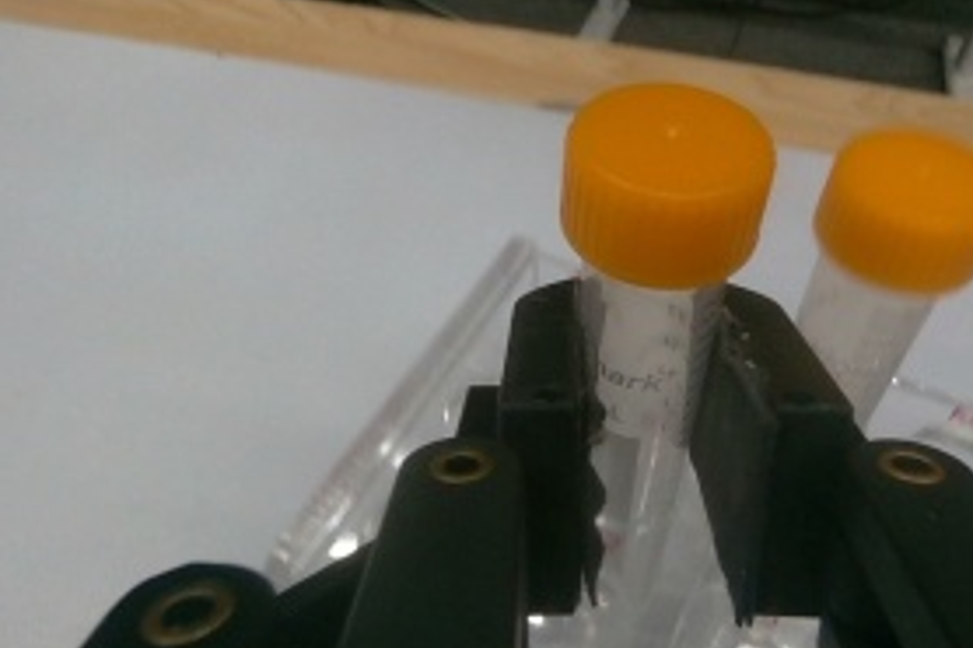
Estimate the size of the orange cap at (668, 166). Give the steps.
Physical size: about 1.8 cm
Endpoints: (651, 286), (680, 85)
Size in pixels = sqrt((680 - 651)^2 + (286 - 85)^2) = 203 px
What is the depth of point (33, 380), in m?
0.212
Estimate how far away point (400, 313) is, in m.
0.234
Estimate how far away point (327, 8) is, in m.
0.408
